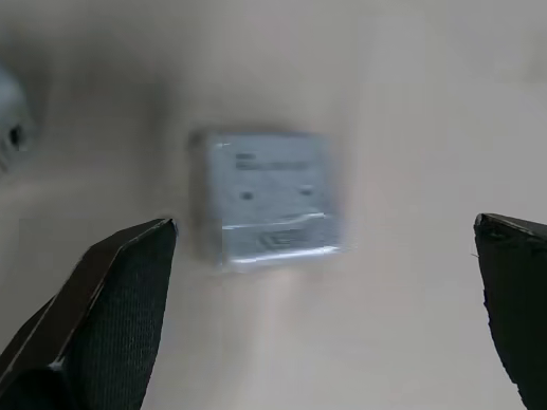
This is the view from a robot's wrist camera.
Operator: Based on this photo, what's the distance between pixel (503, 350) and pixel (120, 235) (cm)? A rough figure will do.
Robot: 8 cm.
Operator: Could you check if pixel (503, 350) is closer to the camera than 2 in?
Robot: No.
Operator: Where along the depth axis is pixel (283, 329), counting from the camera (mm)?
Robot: 144 mm.
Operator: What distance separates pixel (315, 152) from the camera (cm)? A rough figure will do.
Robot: 15 cm.
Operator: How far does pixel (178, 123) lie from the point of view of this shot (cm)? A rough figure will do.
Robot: 15 cm.
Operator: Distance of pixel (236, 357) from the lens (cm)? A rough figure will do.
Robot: 13 cm.
